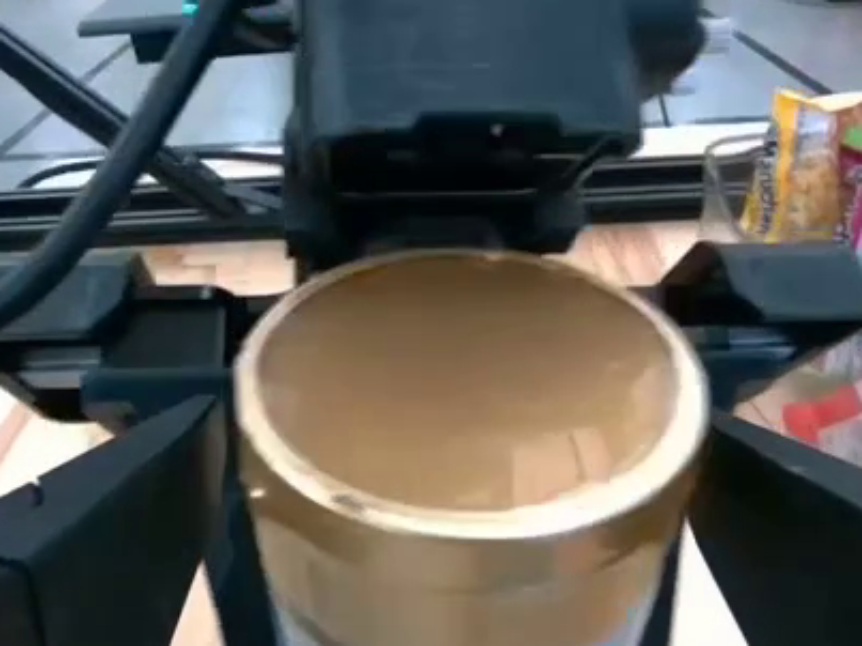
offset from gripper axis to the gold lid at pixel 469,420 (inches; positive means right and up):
(0.0, 0.3)
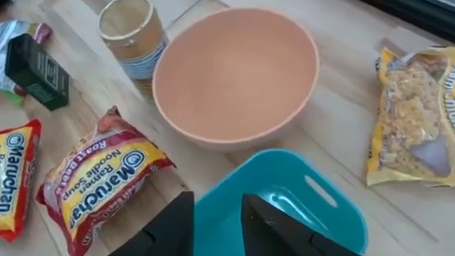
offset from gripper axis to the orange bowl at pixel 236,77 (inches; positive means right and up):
(1.6, 0.7)
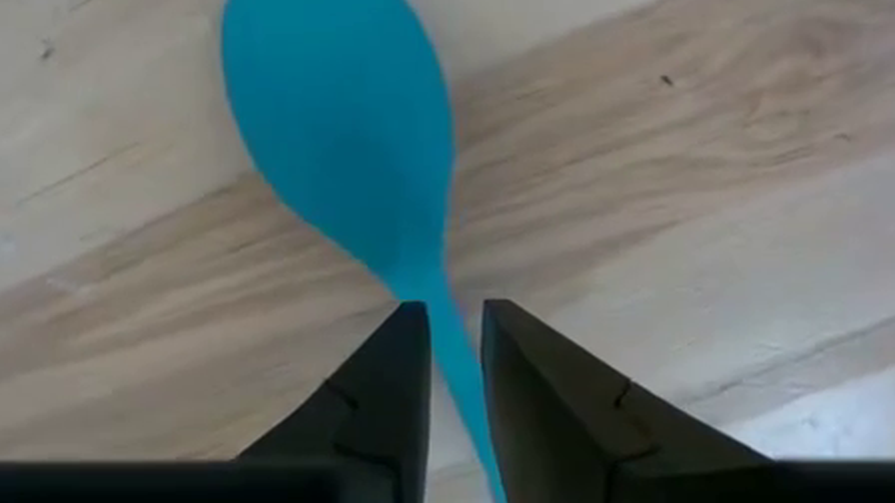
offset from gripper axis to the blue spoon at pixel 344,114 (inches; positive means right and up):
(-0.8, 1.3)
